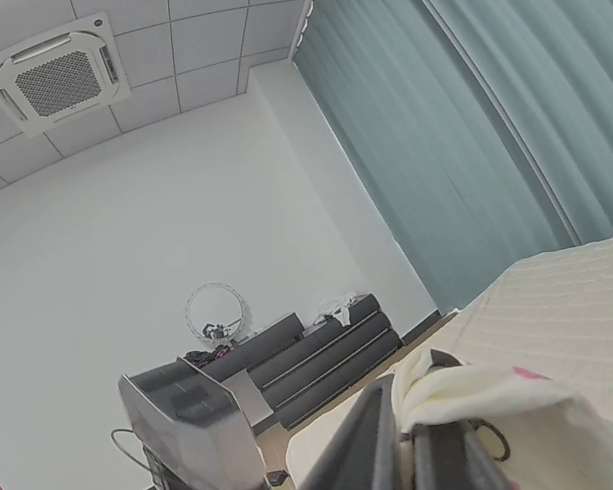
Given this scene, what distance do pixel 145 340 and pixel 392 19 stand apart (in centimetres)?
307.1

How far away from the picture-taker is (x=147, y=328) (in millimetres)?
2832

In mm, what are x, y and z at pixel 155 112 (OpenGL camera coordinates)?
(-1479, 1191, -3023)

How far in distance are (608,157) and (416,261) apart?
6.261 feet

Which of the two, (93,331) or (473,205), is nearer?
(473,205)

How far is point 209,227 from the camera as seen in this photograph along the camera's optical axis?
308.1cm

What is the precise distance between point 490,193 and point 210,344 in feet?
8.145

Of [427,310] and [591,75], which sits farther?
[427,310]

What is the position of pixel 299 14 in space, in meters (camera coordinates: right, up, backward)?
(-0.150, 2.002, -2.597)

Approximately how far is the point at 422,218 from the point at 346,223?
710 millimetres

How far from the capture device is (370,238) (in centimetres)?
296.1

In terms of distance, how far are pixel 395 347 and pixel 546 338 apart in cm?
204.1

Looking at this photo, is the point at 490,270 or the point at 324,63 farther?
the point at 324,63

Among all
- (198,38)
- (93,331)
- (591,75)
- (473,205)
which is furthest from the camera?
(93,331)

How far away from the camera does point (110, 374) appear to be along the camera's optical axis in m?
2.706

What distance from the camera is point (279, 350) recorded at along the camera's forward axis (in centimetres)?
265.8

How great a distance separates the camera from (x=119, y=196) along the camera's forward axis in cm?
299.3

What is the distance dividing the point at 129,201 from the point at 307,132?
68.99 inches

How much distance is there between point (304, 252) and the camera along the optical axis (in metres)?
3.158

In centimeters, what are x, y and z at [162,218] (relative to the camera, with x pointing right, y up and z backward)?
(-129.8, 21.6, -303.2)

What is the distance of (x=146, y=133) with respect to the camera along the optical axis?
3.141 meters

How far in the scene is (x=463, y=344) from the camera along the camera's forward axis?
115.8cm

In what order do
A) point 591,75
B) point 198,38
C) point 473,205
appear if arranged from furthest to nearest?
point 198,38, point 473,205, point 591,75
